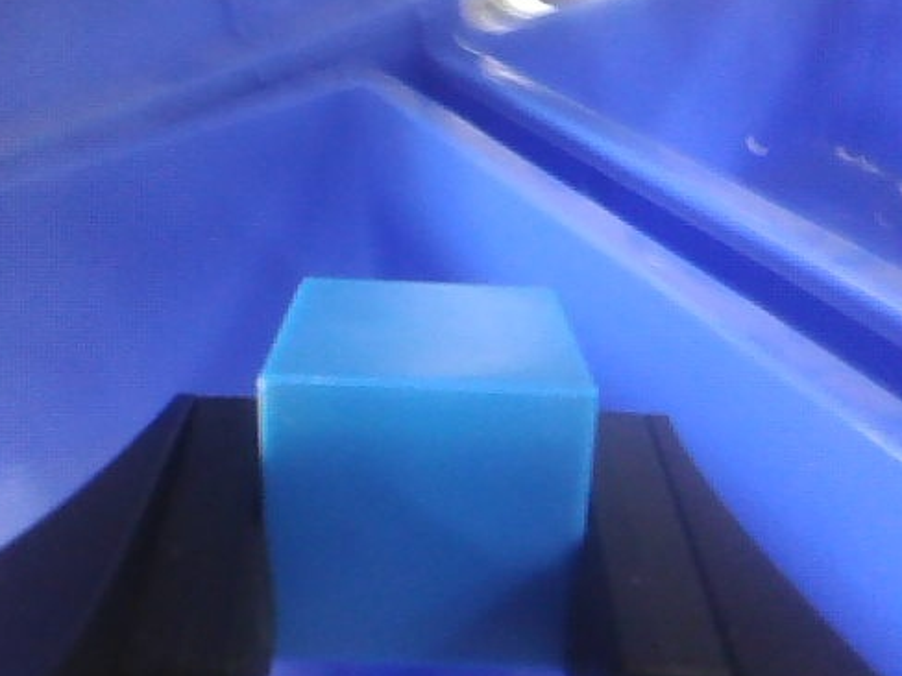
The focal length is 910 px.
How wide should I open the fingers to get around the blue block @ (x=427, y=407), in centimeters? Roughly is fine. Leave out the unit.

3

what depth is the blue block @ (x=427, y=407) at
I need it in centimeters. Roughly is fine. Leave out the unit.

9

